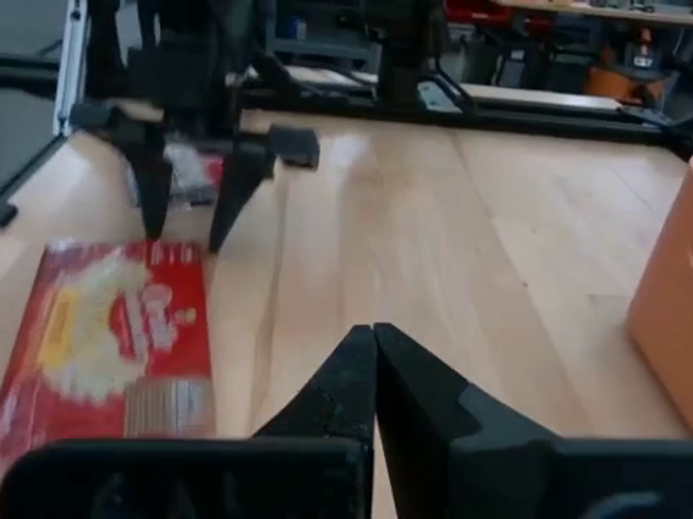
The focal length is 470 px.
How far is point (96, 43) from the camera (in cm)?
51.2
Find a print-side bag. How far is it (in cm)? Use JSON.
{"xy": [109, 375], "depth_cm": 24.5}
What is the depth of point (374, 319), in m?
0.31
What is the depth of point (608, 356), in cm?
30.2
